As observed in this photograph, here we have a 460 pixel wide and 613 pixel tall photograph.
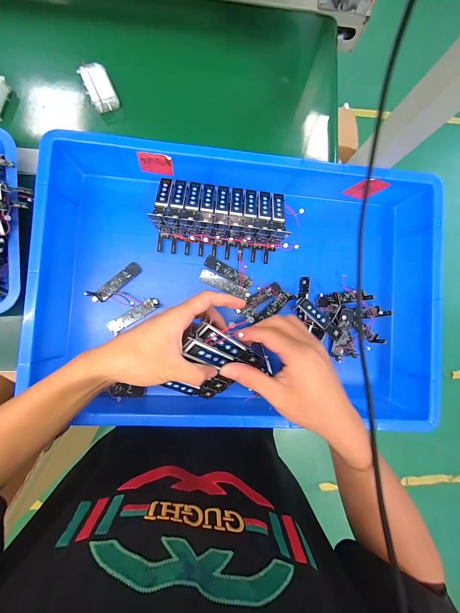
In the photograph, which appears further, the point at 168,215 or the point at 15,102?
the point at 15,102

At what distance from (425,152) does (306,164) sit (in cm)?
171.2

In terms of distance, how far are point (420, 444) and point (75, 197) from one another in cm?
227.1

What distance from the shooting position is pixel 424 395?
0.346 m

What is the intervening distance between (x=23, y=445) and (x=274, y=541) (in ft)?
0.836

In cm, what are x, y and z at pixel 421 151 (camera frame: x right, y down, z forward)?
(115.3, -93.2, 146.1)

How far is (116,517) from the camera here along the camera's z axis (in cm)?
22.3

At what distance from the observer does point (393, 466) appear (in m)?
1.740

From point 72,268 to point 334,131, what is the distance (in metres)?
0.514

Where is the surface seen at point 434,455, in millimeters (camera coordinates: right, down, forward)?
(1333, 968, 1577)

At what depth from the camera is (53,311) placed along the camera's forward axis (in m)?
0.323

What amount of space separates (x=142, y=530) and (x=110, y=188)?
447 millimetres

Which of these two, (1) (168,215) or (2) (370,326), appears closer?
(1) (168,215)

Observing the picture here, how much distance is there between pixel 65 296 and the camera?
349 millimetres

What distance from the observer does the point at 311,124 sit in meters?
0.465

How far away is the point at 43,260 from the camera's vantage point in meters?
0.299

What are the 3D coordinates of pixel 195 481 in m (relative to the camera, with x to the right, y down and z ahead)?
(-0.041, 0.205, 0.284)

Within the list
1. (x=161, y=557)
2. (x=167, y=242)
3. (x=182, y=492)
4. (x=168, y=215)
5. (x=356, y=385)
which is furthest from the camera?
(x=356, y=385)

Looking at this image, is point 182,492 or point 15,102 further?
point 15,102

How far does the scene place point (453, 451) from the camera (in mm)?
1511

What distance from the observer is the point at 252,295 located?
1.233ft

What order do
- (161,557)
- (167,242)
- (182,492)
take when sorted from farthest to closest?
(167,242) → (182,492) → (161,557)

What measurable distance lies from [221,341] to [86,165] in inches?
13.44
